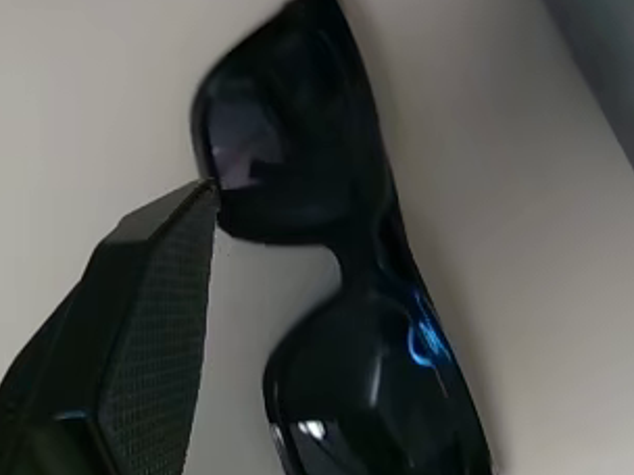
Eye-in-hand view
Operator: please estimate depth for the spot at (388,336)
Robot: Approximately 0.206 m.
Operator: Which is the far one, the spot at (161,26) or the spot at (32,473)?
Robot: The spot at (161,26).
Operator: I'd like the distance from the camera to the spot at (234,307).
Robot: Approximately 0.229 m.
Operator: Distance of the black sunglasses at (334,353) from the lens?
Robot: Approximately 0.211 m.
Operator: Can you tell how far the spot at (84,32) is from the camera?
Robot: Approximately 0.241 m.
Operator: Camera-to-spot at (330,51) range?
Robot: Approximately 0.218 m.
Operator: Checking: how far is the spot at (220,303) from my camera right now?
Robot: Approximately 0.230 m.
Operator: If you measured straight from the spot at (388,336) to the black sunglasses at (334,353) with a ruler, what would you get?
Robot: Approximately 0.015 m.
